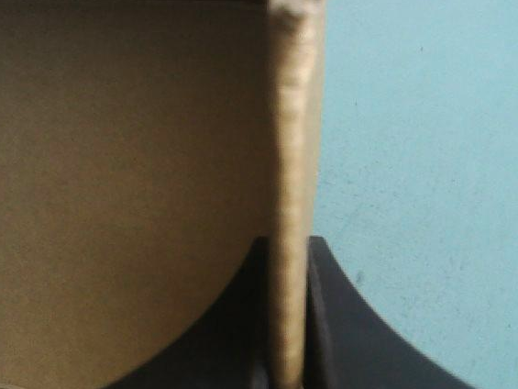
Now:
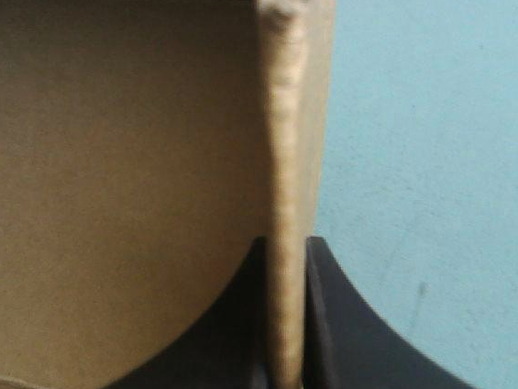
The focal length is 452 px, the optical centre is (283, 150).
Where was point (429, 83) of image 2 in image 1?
[371, 81]
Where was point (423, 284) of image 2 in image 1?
[361, 273]
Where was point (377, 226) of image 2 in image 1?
[319, 218]
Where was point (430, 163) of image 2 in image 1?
[371, 158]
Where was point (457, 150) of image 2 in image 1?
[397, 146]
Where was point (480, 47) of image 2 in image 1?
[420, 47]
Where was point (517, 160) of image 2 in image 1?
[452, 155]
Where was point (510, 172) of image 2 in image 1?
[445, 167]
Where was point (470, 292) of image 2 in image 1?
[406, 279]
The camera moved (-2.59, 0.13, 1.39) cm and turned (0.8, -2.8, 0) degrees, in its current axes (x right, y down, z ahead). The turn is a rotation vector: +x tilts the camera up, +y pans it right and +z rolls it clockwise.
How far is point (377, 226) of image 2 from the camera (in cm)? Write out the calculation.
Same point in image 1: (319, 218)
Lens distortion: small
Corrected for the turn = (319, 218) rotated by (-0.8, 2.8, 0) degrees = (341, 225)
Disparity in x = 341 - 377 = -36 px
Pixels from centre = 341 - 283 = 58 px
Depth = (focal length * move right - pixels from centre * move ahead) / disparity = (452 * (-2.59) - 58 * 1.39) / (-36) = (-1170.68 - 80.62) / (-36) = -1251.3 / (-36) = 34.8 cm
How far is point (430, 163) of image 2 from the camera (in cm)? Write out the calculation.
Same point in image 1: (371, 158)
Lens distortion: small
Corrected for the turn = (371, 158) rotated by (-0.8, 2.8, 0) degrees = (394, 164)
Disparity in x = 394 - 430 = -36 px
Pixels from centre = 394 - 283 = 111 px
Depth = (focal length * move right - pixels from centre * move ahead) / disparity = (452 * (-2.59) - 111 * 1.39) / (-36) = (-1170.68 - 154.29) / (-36) = -1324.97 / (-36) = 36.8 cm
